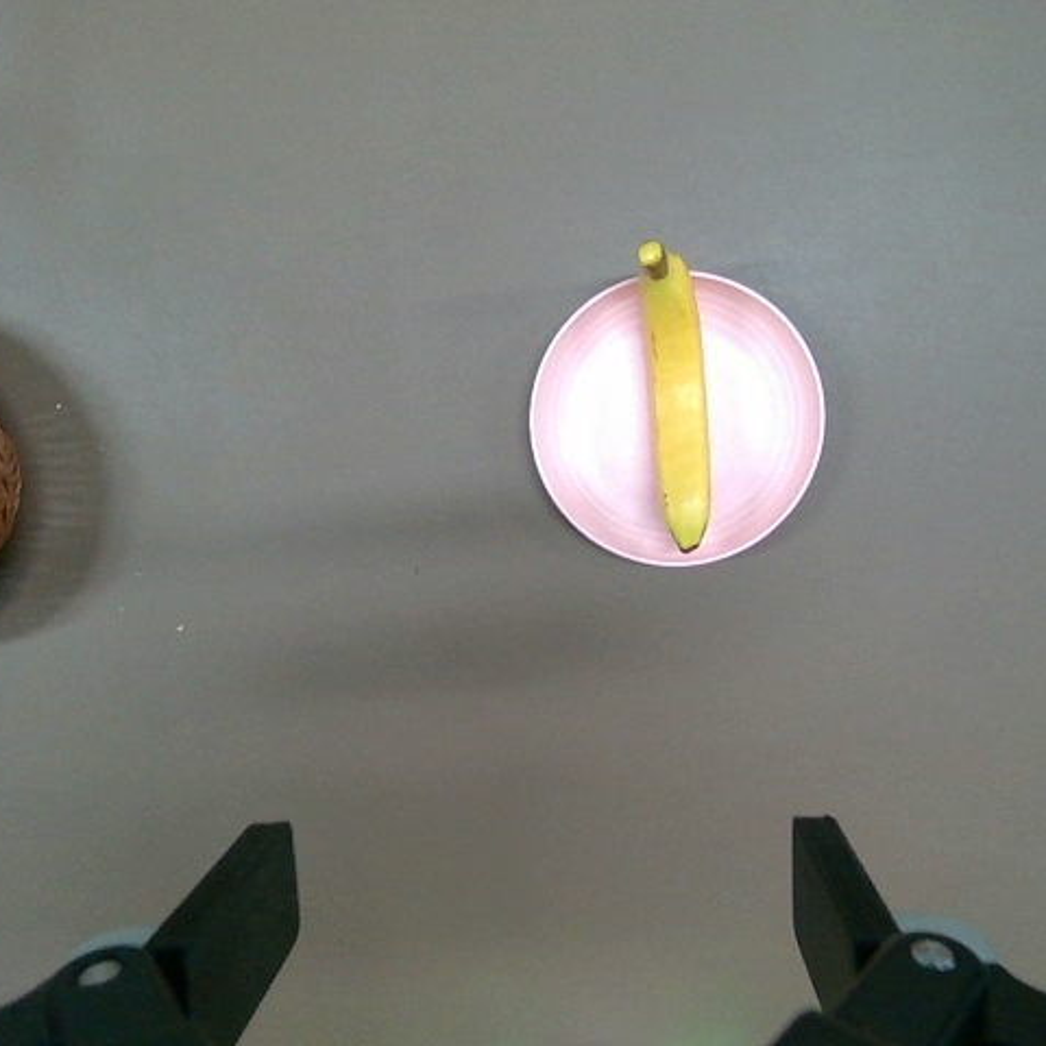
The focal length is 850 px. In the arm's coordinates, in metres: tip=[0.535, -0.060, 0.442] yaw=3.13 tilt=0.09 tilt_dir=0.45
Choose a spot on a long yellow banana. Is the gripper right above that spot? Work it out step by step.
Long yellow banana: pixel (665, 282)
Spot straight below the gripper: (631, 514)
Error right in the picture ~ 0.024 m
Error up in the picture ~ 0.149 m
Picture right, in the arm's axes = (cos(yaw), sin(yaw)) = (cos(3.13), sin(3.13)) = (-1.000, 0.012)
Picture up, in the arm's axes = (-sin(yaw), cos(yaw)) = (-0.012, -1.000)
Move = error right * picture right + error up * picture up = 0.024 * (-1.000, 0.012) + 0.149 * (-0.012, -1.000) = (-0.026, -0.149) m
Goal = tip + move = (0.535, -0.060) + (-0.026, -0.149) = (0.509, -0.209) m
Distance to move = sqrt((-0.026)**2 + (-0.149)**2) = 0.151 m
Lined up (within 0.02 m)? 0.151 >= 0.02, so no
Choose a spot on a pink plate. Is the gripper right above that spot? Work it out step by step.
Pink plate: pixel (591, 426)
Spot straight below the gripper: (631, 514)
Error right in the picture ~ -0.027 m
Error up in the picture ~ 0.062 m
Picture right, in the arm's axes = (cos(yaw), sin(yaw)) = (cos(3.13), sin(3.13)) = (-1.000, 0.012)
Picture up, in the arm's axes = (-sin(yaw), cos(yaw)) = (-0.012, -1.000)
Move = error right * picture right + error up * picture up = -0.027 * (-1.000, 0.012) + 0.062 * (-0.012, -1.000) = (0.026, -0.062) m
Goal = tip + move = (0.535, -0.060) + (0.026, -0.062) = (0.561, -0.122) m
Distance to move = sqrt(0.026**2 + (-0.062)**2) = 0.067 m
Lined up (within 0.02 m)? 0.067 >= 0.02, so no
